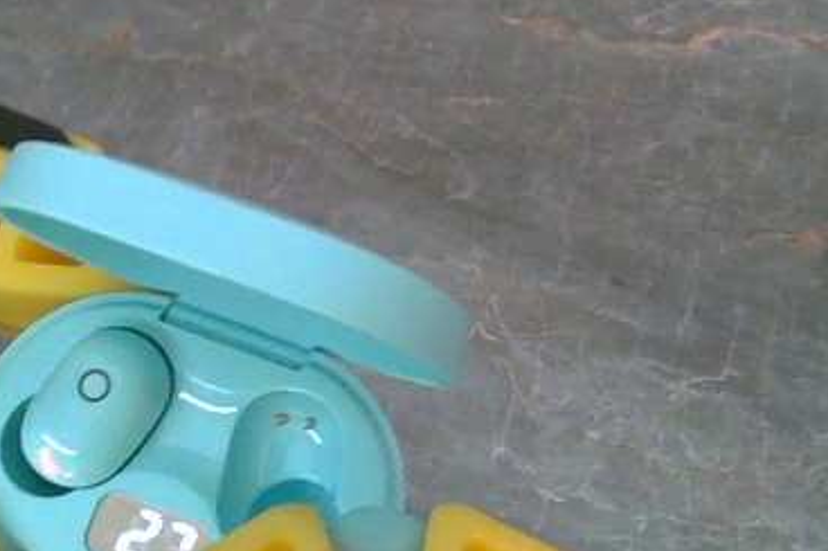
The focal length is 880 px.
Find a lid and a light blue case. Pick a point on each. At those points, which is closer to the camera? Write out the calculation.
Lid: at (226, 255), depth ≈ 8.8 cm
Light blue case: at (149, 417), depth ≈ 11.5 cm
Comparison: 8.8 < 11.5
Closer to the camera: lid
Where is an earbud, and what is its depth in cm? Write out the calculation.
Position in the image: (104, 394)
Edges: (43, 476), (150, 340)
Size in the image = sqrt((150 - 43)^2 + (476 - 340)^2) = 173 px
Physical size ≈ 2.1 cm
Distance = focal length * physical size / size in the image = 880 * 2.1 / 173 = 10.7 cm
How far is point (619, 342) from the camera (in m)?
0.377
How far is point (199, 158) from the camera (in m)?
0.459
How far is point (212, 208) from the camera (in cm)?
8.9
